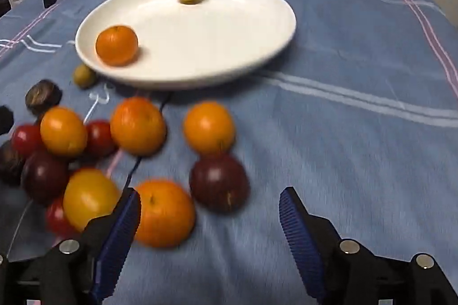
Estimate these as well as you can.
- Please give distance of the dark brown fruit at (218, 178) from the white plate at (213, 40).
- About 194 mm.
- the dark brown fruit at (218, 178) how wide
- About 36 mm.
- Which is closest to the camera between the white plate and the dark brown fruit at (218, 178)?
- The dark brown fruit.
